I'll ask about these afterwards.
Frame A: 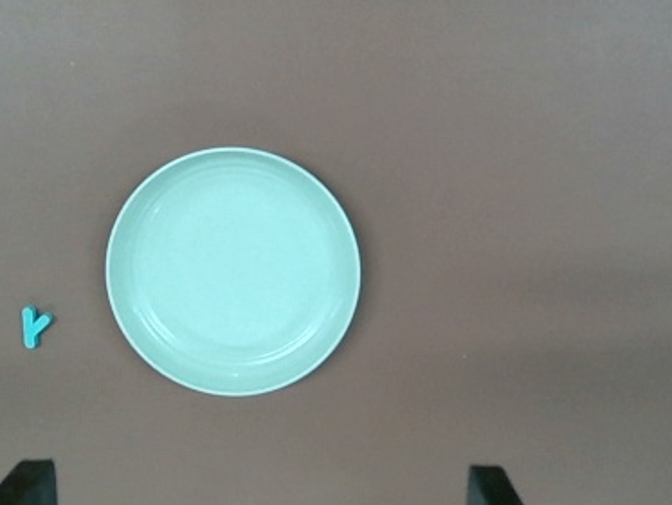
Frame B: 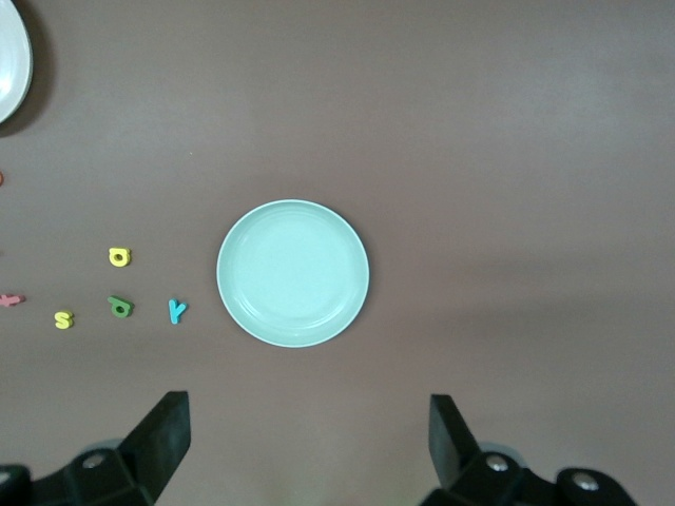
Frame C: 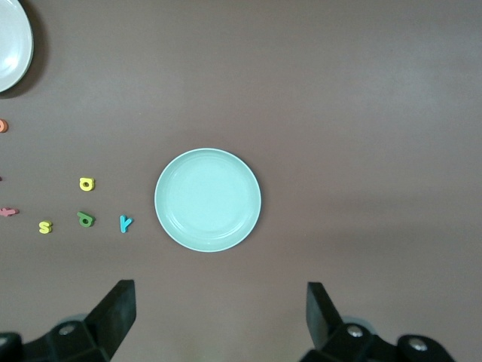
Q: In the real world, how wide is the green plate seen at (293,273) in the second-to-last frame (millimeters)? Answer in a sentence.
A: It's about 200 millimeters across.
